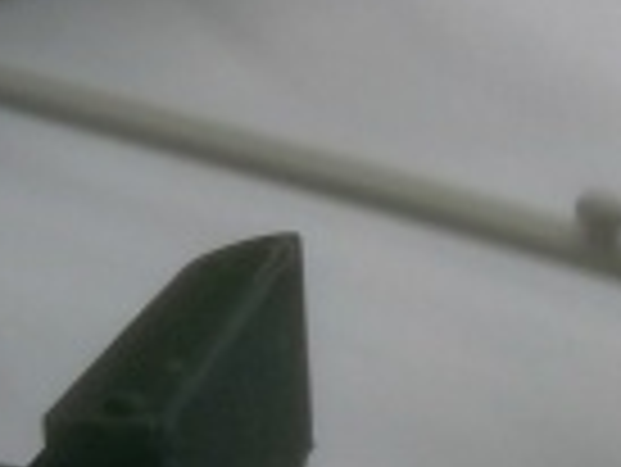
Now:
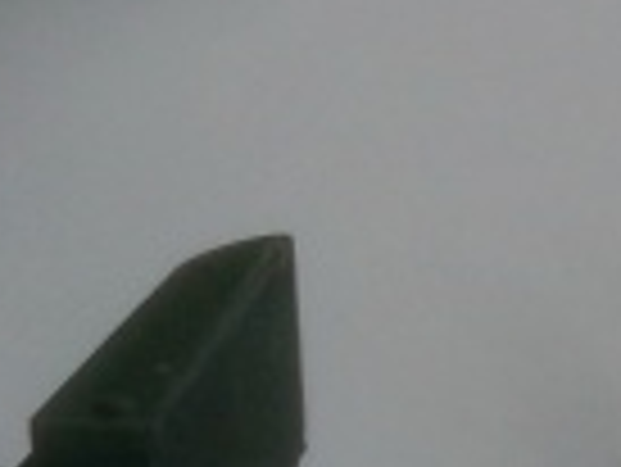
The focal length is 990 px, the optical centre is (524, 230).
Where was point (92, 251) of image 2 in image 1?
[15, 322]
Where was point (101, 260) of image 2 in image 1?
[24, 331]
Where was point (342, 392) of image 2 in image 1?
hidden
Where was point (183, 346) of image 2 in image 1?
on the gripper
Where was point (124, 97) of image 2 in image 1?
[48, 170]
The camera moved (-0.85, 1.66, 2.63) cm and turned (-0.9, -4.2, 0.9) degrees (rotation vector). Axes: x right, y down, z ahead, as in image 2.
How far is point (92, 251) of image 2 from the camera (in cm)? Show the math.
In image 1: (15, 322)
Lens distortion: small
With the camera's turn undone = (15, 322) rotated by (0.9, 4.2, -0.9) degrees = (106, 311)
Disparity in y = 311 - 251 = 60 px
Pixels from centre = 311 - 230 = 81 px
Depth = (focal length * move down - pixels from centre * move ahead) / disparity = (990 * 1.66 - 81 * 2.63) / 60 = (1643.4 - 213.03) / 60 = 1430.37 / 60 = 23.8 cm
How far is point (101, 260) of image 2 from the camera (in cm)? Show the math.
In image 1: (24, 331)
Lens distortion: small
With the camera's turn undone = (24, 331) rotated by (0.9, 4.2, -0.9) degrees = (114, 319)
Disparity in y = 319 - 260 = 59 px
Pixels from centre = 319 - 230 = 89 px
Depth = (focal length * move down - pixels from centre * move ahead) / disparity = (990 * 1.66 - 89 * 2.63) / 59 = (1643.4 - 234.07) / 59 = 1409.33 / 59 = 23.9 cm
